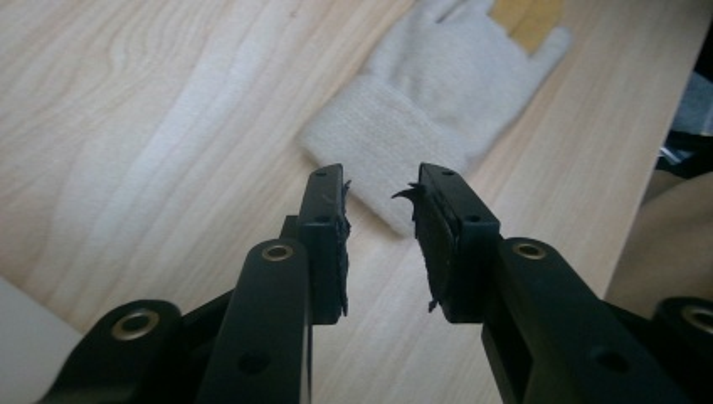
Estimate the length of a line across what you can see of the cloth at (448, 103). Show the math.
True size ~ 8.1 cm
Edges: (380, 43), (493, 142)
Apparent size = sqrt((493 - 380)**2 + (142 - 43)**2) = 150 px
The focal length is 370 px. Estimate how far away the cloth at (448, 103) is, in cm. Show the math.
Distance from the camera = focal length * true size / apparent size = 370 * 8.1 / 150 = 20.0 cm
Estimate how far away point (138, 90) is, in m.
0.172
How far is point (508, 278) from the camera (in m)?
0.071
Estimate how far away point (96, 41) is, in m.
0.173
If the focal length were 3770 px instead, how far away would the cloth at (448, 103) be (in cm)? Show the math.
Distance from the camera = focal length * true size / apparent size = 3770 * 8.1 / 150 = 203.6 cm
